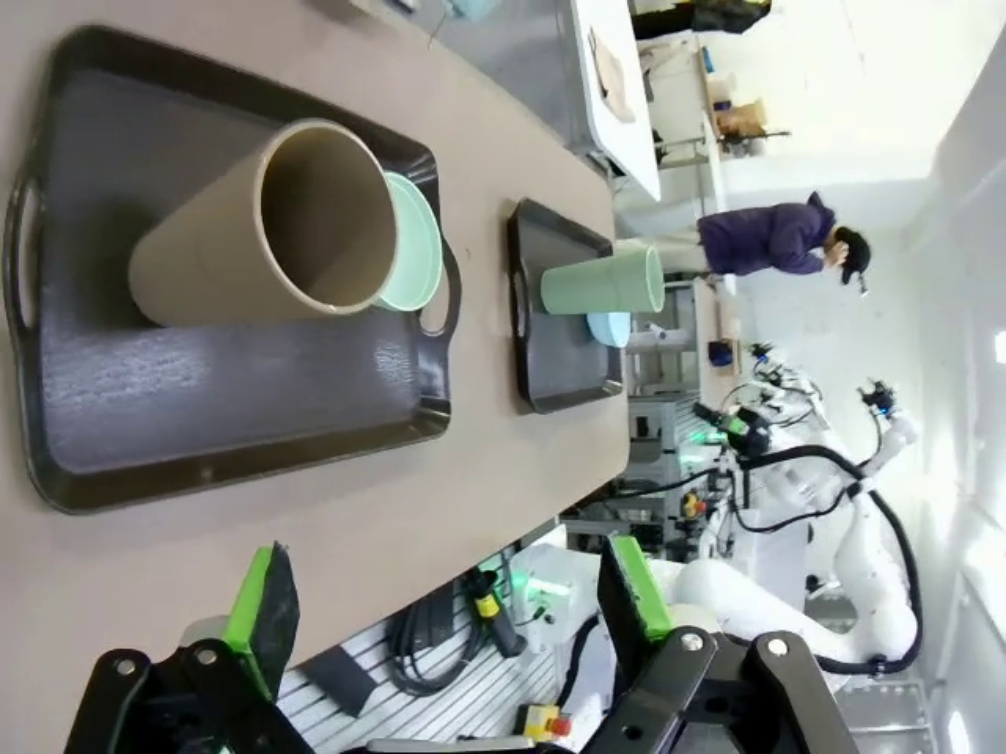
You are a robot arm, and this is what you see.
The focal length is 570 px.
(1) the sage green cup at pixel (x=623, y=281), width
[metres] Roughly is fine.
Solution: approximately 0.07 m
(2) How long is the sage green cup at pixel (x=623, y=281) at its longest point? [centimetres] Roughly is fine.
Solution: approximately 17 cm
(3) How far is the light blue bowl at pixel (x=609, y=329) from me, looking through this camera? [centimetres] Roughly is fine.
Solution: approximately 91 cm
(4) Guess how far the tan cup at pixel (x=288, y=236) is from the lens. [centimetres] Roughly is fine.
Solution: approximately 31 cm
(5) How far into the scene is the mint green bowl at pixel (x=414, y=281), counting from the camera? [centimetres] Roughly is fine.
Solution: approximately 47 cm
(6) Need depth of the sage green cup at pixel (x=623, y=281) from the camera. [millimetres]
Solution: approximately 720 mm
